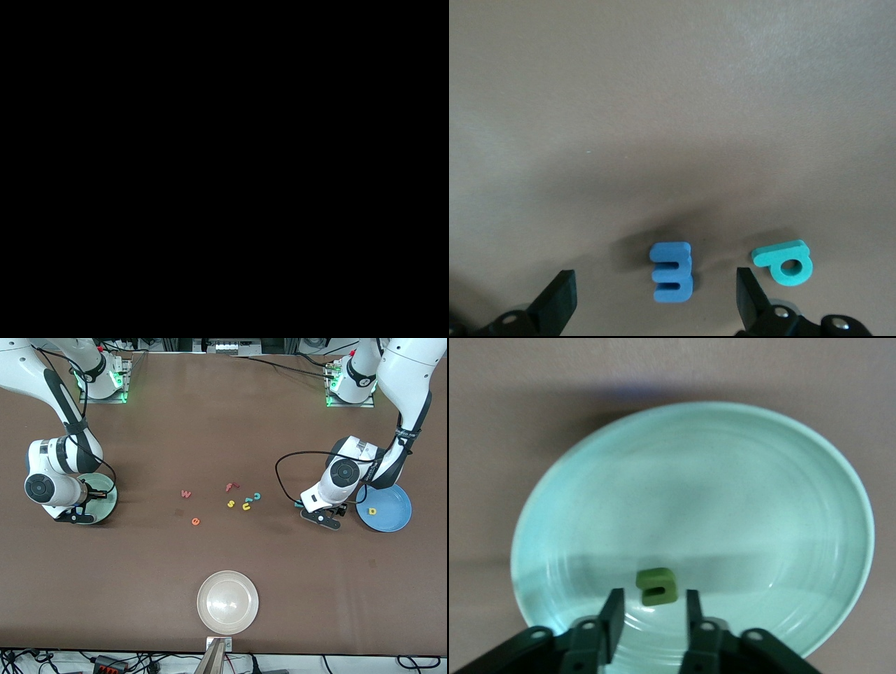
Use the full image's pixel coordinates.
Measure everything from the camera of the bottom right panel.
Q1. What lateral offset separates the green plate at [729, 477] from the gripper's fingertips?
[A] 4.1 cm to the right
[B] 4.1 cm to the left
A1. A

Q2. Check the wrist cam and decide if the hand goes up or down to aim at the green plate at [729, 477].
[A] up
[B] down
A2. A

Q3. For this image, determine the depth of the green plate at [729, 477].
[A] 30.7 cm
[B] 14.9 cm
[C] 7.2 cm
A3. B

